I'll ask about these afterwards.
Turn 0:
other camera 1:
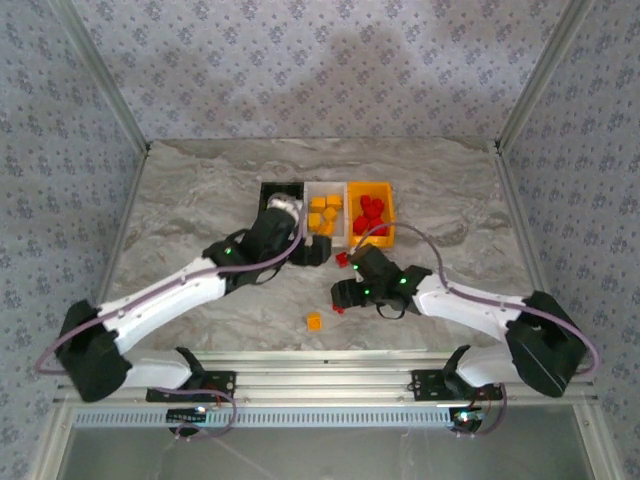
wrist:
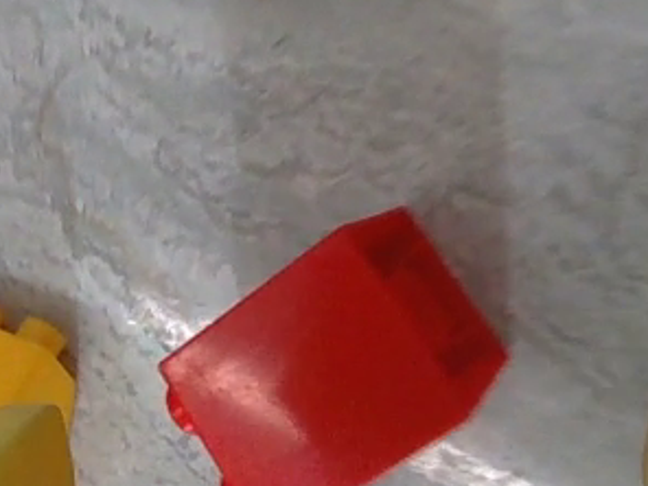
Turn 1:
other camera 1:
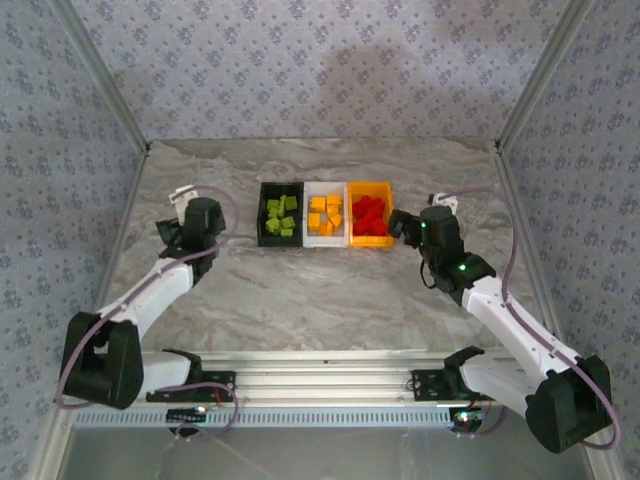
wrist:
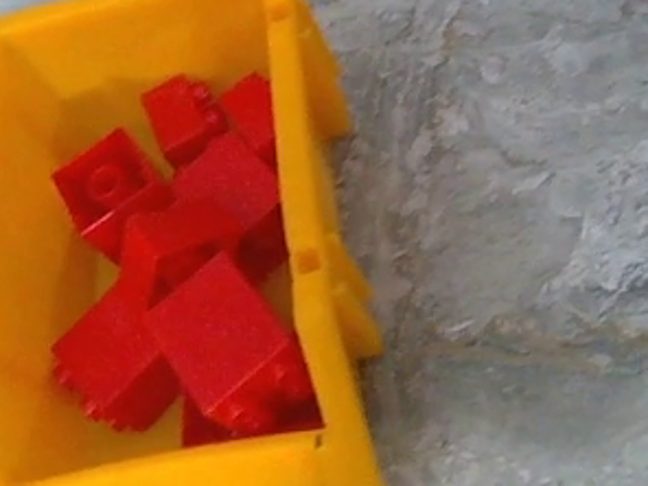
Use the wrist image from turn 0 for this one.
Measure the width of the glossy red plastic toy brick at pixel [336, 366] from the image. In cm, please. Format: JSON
{"estimate_cm": 3.1}
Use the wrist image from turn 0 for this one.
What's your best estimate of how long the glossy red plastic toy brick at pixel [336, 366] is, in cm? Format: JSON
{"estimate_cm": 4.8}
